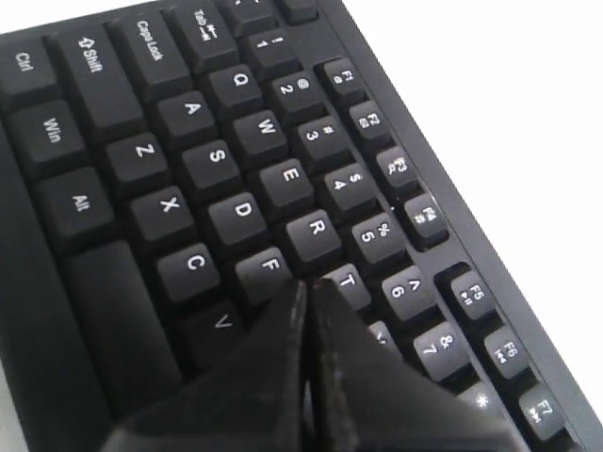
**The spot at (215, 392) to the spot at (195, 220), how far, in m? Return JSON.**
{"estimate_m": 0.08}

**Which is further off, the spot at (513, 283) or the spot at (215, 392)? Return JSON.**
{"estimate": "spot at (513, 283)"}

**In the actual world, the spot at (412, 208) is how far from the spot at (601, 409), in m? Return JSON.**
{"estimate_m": 0.11}

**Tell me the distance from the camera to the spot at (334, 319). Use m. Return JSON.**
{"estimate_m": 0.09}

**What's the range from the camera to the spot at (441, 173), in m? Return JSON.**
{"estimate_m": 0.16}

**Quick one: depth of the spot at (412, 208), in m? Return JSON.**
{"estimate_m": 0.15}

